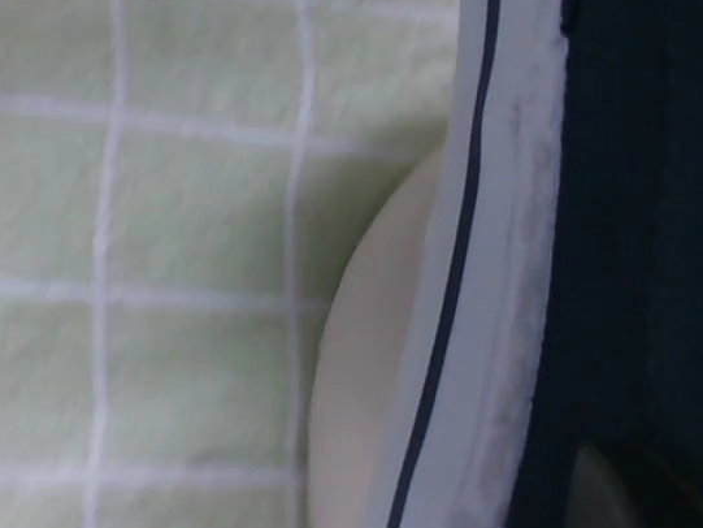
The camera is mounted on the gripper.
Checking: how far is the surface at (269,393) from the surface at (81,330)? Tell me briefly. Around 0.048 m, point to point.
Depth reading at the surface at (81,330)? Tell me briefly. It's about 0.255 m away.
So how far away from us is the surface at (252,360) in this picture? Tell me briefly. That's 0.274 m.
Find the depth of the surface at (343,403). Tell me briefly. Estimated at 0.262 m.
